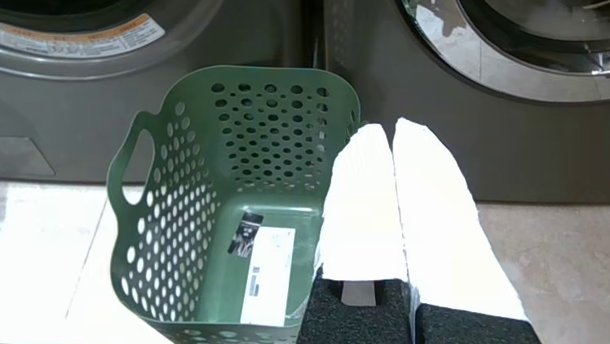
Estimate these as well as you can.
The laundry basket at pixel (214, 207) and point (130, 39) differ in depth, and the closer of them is point (130, 39).
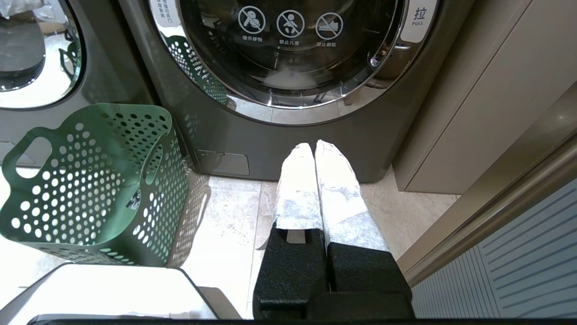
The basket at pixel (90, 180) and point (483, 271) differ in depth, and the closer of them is point (483, 271).
